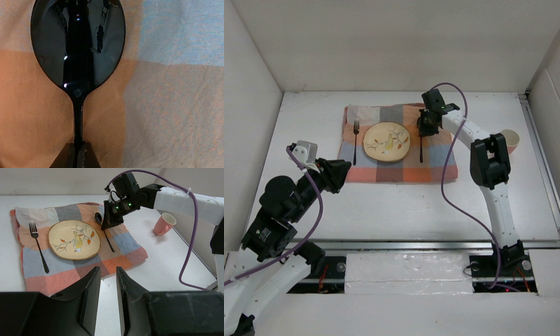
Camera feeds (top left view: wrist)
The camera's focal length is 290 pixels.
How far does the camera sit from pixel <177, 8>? 11.2 cm
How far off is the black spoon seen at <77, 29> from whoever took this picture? 10.8 cm
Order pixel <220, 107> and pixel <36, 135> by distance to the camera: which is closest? pixel <220, 107>
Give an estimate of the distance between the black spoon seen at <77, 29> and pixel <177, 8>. 3.8 cm
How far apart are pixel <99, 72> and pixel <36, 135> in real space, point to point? 5.7 cm
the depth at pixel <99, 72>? 11.4 cm
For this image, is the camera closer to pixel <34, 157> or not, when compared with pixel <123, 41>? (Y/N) N
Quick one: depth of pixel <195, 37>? 11.3 cm
